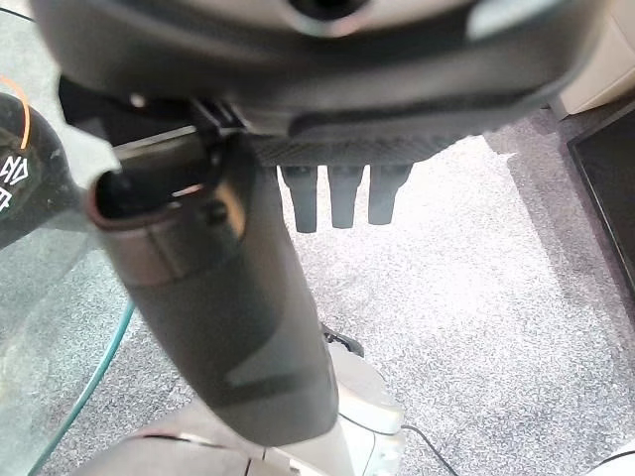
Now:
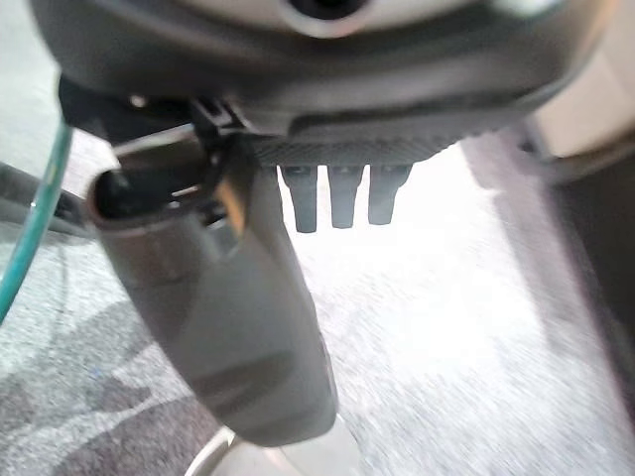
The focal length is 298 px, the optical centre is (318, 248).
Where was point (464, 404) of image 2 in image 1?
[478, 351]
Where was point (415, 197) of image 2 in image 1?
[426, 170]
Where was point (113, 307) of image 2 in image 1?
hidden
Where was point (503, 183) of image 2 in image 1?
[520, 146]
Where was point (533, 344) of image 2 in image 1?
[547, 297]
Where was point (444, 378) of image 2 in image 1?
[458, 330]
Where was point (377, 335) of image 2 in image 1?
[395, 298]
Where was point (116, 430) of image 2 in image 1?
hidden
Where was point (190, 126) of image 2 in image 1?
on the gripper
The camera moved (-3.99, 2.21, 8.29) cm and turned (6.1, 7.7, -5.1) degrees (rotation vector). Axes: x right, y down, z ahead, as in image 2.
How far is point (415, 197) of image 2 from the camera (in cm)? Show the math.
Same point in image 1: (426, 170)
Lens distortion: small
Without the rotation = (426, 170) rotated by (-6.1, -7.7, 5.1) degrees = (386, 213)
Disparity in x = 386 - 415 = -29 px
Pixels from centre = 386 - 318 = 68 px
Depth = (focal length * move right - pixels from centre * move ahead) / disparity = (298 * (-3.99) - 68 * 8.29) / (-29) = (-1189.02 - 563.72) / (-29) = -1752.74 / (-29) = 60.4 cm
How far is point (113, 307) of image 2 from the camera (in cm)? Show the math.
Same point in image 1: hidden, so can't triangulate
Estimated depth: about 45.8 cm
